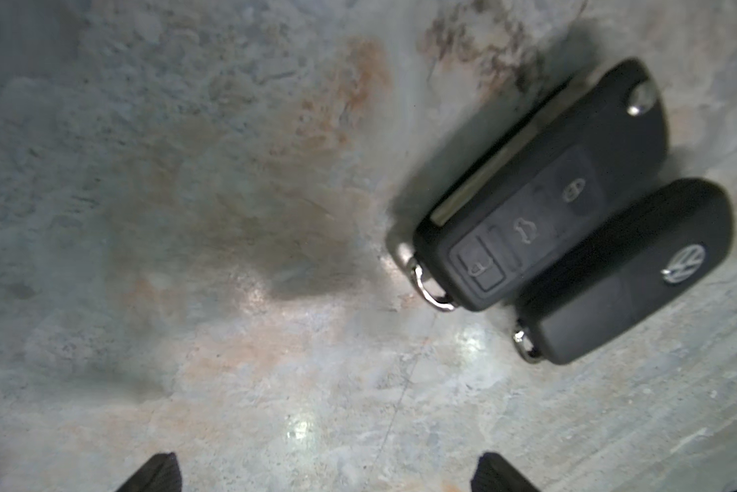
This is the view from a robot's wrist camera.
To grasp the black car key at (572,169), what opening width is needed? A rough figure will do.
32 mm

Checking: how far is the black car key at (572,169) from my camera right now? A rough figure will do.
81 mm

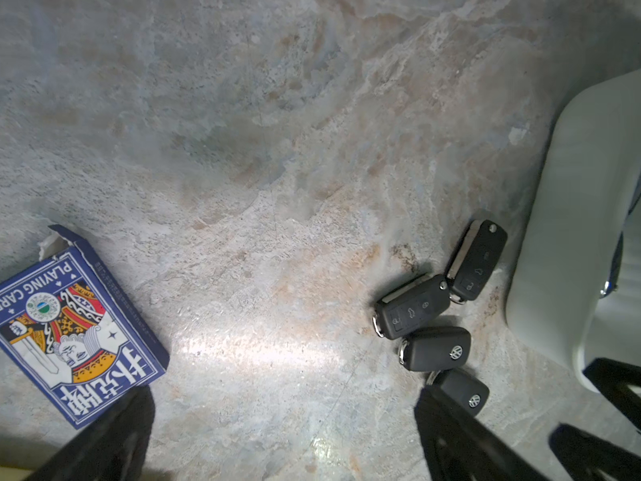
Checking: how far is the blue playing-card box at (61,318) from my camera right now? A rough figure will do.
146 mm

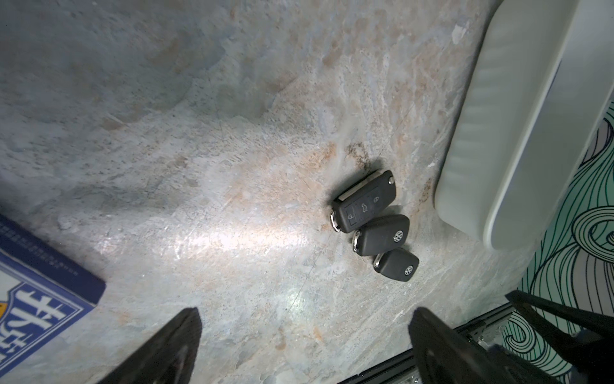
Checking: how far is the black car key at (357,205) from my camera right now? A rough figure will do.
177 mm

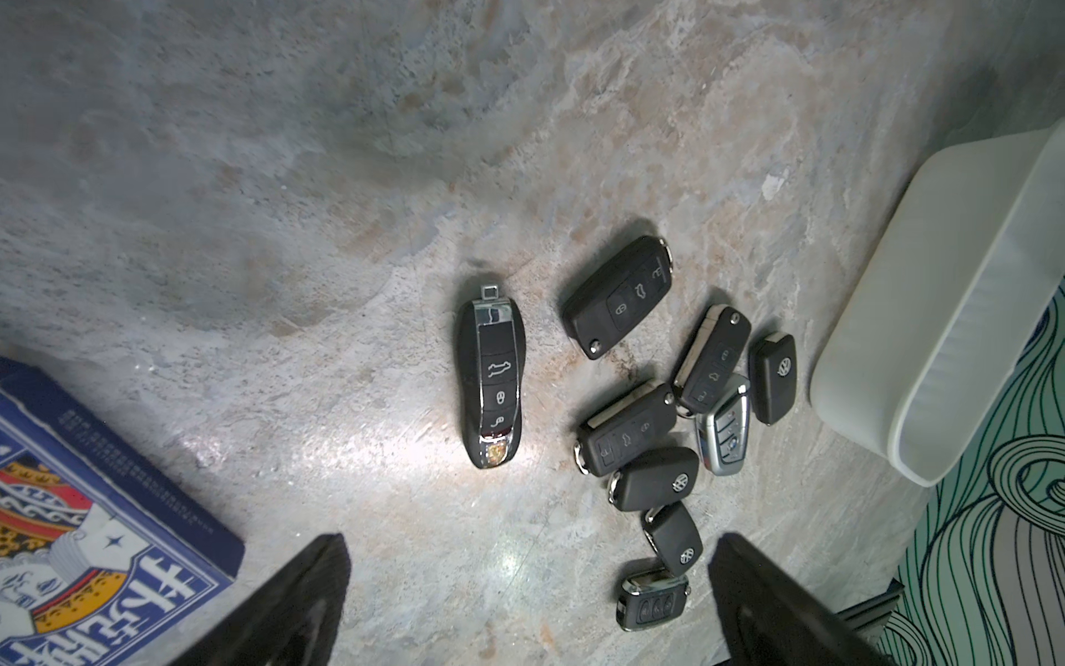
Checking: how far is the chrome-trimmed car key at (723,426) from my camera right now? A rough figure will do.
247 mm

